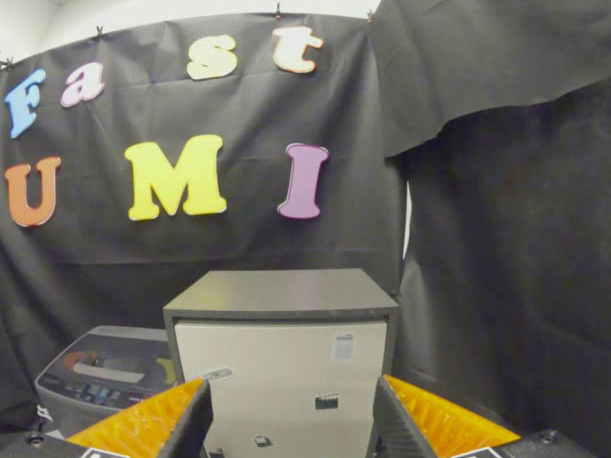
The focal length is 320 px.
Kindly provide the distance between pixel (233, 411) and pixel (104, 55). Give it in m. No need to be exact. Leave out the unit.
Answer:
1.49
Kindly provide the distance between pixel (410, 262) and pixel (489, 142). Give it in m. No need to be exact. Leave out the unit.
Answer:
0.56
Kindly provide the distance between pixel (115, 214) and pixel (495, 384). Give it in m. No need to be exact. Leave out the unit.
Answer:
1.31
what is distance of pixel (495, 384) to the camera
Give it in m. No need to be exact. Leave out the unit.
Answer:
0.58
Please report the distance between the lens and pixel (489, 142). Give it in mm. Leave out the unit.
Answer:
604
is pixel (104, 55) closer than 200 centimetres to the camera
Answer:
yep
